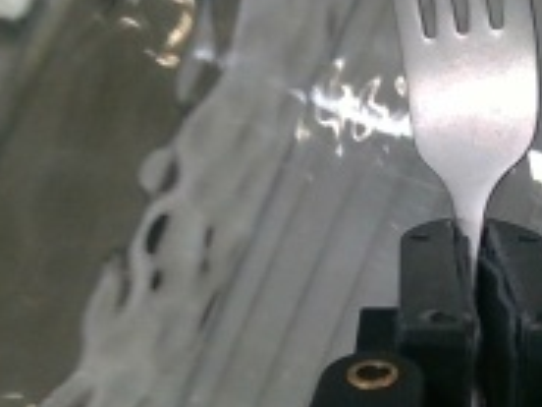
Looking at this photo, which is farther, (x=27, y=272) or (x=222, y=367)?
(x=27, y=272)

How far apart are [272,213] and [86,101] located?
5.9 cm

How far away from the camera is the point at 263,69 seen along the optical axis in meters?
0.156

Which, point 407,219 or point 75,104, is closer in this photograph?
point 407,219

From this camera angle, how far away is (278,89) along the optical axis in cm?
15.4

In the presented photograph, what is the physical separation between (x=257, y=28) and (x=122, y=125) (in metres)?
0.041

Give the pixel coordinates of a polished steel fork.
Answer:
(466, 60)

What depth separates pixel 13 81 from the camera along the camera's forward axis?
0.609ft

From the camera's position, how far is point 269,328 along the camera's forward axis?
14.6 cm

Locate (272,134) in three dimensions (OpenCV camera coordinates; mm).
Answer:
(1, -16, 152)

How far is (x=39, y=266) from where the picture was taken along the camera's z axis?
17.1cm

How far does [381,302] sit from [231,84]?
64mm

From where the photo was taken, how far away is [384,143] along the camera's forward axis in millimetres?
144

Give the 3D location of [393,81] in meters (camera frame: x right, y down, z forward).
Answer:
(0.028, -0.028, 0.145)

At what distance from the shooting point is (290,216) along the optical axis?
0.149m

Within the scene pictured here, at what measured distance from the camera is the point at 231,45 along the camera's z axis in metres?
0.161

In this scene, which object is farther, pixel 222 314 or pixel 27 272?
pixel 27 272
